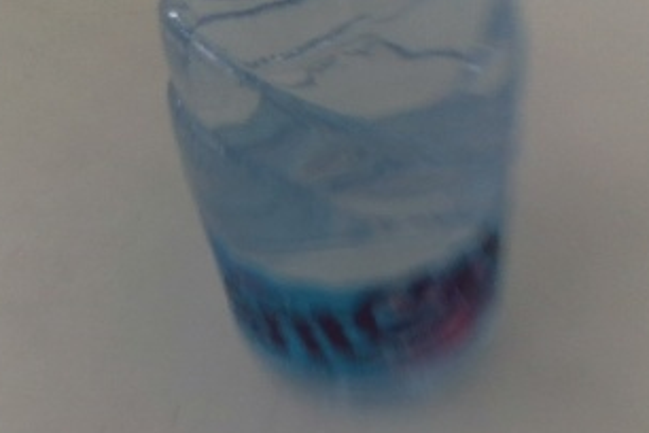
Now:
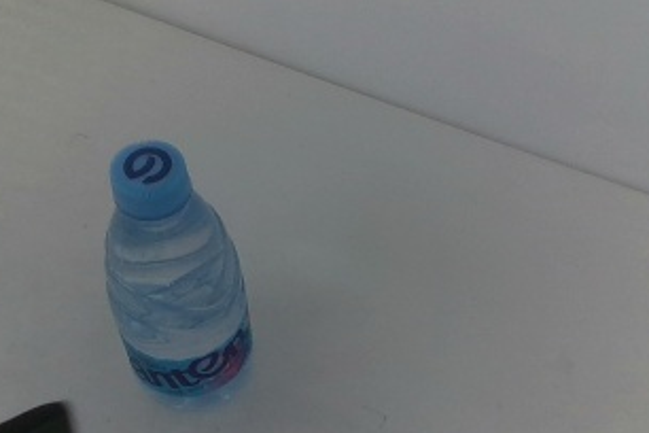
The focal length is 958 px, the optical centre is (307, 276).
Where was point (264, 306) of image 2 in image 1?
[513, 213]
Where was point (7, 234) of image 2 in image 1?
[45, 61]
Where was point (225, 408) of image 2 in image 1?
[425, 414]
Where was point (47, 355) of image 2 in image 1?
[77, 273]
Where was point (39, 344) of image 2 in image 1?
[65, 252]
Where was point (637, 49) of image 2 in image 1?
out of view
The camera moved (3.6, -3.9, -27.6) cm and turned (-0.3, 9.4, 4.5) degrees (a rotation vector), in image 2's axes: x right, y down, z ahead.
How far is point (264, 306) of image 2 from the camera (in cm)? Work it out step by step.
Same point in image 1: (513, 213)
Lens distortion: small
Without the rotation = (513, 213) rotated by (0.3, -9.4, -4.5) degrees = (347, 200)
Disparity in y = 200 - 306 = -106 px
Pixels from centre = 200 - 276 = -76 px
Depth = (focal length * move down - pixels from centre * move ahead) / disparity = (958 * (-3.9) - (-76) * (-27.6)) / (-106) = (-3736.2 - 2097.6) / (-106) = -5833.8 / (-106) = 55.0 cm
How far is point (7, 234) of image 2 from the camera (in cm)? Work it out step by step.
Same point in image 1: (45, 61)
Lens distortion: small
Without the rotation = (45, 61) rotated by (0.3, -9.4, -4.5) degrees = (-152, 71)
Disparity in y = 71 - 234 = -163 px
Pixels from centre = 71 - 276 = -205 px
Depth = (focal length * move down - pixels from centre * move ahead) / disparity = (958 * (-3.9) - (-205) * (-27.6)) / (-163) = (-3736.2 - 5658) / (-163) = -9394.2 / (-163) = 57.6 cm
